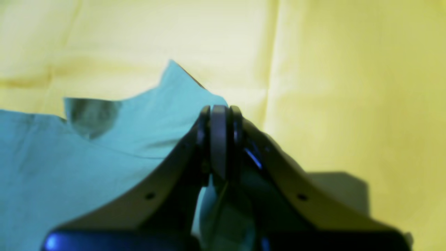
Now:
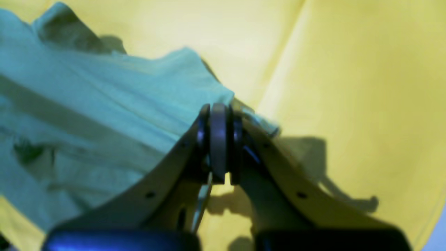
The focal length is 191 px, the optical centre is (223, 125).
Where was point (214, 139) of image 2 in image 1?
moved
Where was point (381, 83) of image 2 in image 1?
[371, 167]
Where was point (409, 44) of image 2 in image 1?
[381, 117]
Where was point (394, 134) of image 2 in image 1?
[417, 227]
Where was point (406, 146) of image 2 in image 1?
[439, 241]
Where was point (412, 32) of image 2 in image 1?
[379, 105]
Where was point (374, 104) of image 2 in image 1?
[374, 194]
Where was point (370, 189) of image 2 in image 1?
out of view
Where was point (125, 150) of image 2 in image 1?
out of view
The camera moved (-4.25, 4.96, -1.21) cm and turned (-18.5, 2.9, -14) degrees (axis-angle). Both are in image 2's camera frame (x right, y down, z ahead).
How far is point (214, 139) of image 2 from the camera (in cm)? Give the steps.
Same point in image 1: it moved, so can't triangulate
Depth by eye ≈ 8.9 cm
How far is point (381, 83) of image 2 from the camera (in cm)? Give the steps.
Same point in image 1: (371, 167)
Lens distortion: small
Without the rotation = (371, 167) rotated by (18.5, -2.9, 14) degrees = (344, 136)
Disparity in y = 136 − 83 = 53 px
Pixels from centre = 136 − 125 = 11 px
Depth = (focal length × move down − pixels from centre × move ahead) ÷ disparity = (191 × 4.96 − 11 × (-1.21)) ÷ 53 = (947.36 − (-13.31)) ÷ 53 = 960.67 ÷ 53 = 18.1 cm
